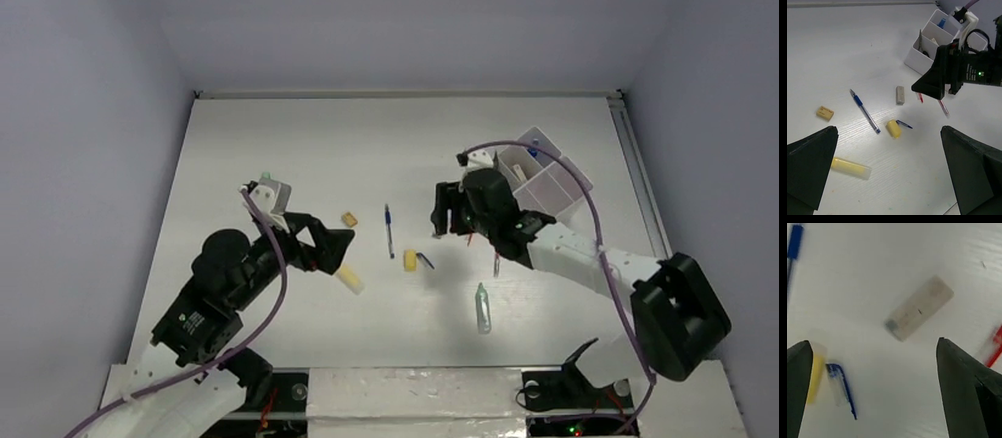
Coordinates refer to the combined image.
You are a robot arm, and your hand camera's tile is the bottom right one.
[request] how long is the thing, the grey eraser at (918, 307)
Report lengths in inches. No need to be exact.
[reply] Approximately 2 inches.
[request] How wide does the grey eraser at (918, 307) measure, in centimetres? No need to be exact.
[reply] I'd estimate 2 centimetres.
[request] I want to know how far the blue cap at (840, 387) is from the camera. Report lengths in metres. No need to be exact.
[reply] Its depth is about 0.26 metres.
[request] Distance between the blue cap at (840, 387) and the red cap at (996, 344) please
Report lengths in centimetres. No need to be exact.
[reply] About 13 centimetres apart.
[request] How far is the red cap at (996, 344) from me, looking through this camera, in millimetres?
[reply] It's 231 millimetres away.
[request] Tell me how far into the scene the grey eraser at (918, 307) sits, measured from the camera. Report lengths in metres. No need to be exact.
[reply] It's roughly 0.24 metres from the lens.
